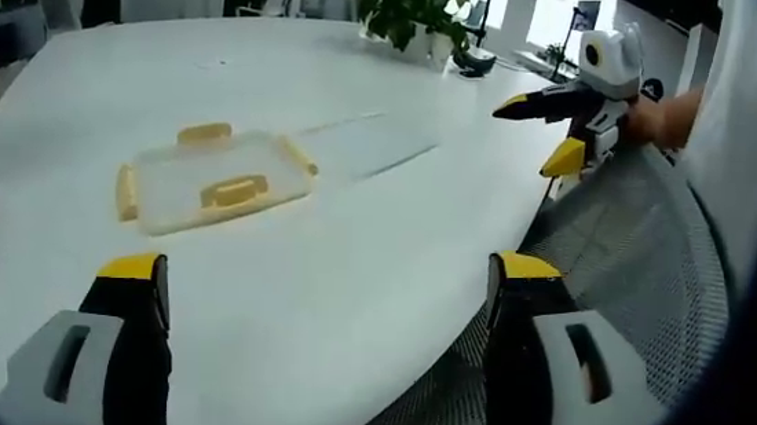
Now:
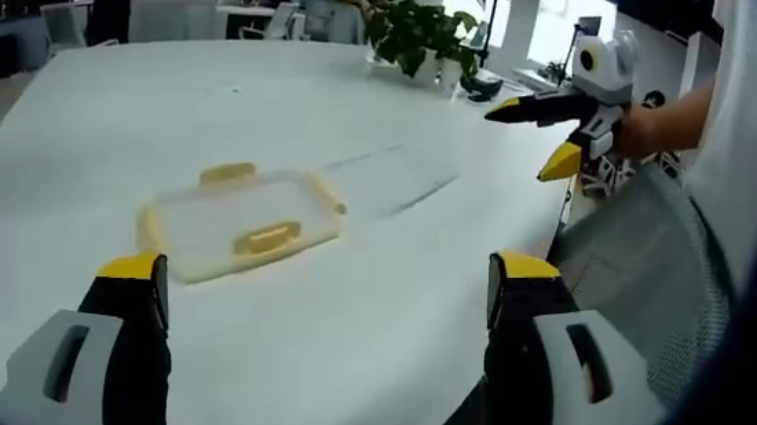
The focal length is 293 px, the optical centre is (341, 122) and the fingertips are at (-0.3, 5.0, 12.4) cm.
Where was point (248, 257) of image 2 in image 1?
[215, 210]
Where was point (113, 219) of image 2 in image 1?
[96, 178]
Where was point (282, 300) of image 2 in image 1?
[246, 252]
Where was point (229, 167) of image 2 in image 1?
[206, 127]
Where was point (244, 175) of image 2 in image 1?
[220, 136]
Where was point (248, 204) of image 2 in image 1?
[222, 163]
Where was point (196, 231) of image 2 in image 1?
[170, 188]
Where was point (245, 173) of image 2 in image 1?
[222, 134]
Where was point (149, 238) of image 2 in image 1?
[125, 193]
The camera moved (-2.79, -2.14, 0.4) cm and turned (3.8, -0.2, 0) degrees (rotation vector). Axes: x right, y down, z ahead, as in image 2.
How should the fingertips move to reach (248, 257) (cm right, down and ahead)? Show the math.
Same point in image 1: (215, 210)
Lens distortion: significant, but it mostly cancels in the depth
Without the rotation = (215, 210) rotated by (-3.8, 0.2, 0) degrees = (213, 231)
Shift in x = 213 - 248 = -35 px
Pixels from centre = 213 - 341 = -128 px
Depth = (focal length * move right - pixels from centre * move ahead) / shift = (293 * (-2.79) - (-128) * 0.4) / (-35) = (-817.47 - (-51.2)) / (-35) = -766.27 / (-35) = 21.9 cm
Right of the camera ≈ -7.9 cm
Down from the camera ≈ 11.5 cm
Offset = (right, down, depth) - fingertips = (-7.9, 11.5, 21.9) - (-0.3, 5.0, 12.4) = (-7.6, 6.5, 9.5) cm
Between the fingers? no
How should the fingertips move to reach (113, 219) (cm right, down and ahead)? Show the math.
Same point in image 1: (96, 178)
Lens distortion: too large to triangulate
Depth ≈ 20.4 cm
Right of the camera ≈ -21.9 cm
Down from the camera ≈ 9.3 cm
Offset = (right, down, depth) - fingertips = (-21.9, 9.3, 20.4) - (-0.3, 5.0, 12.4) = (-21.6, 4.3, 8.0) cm
Between the fingers? no
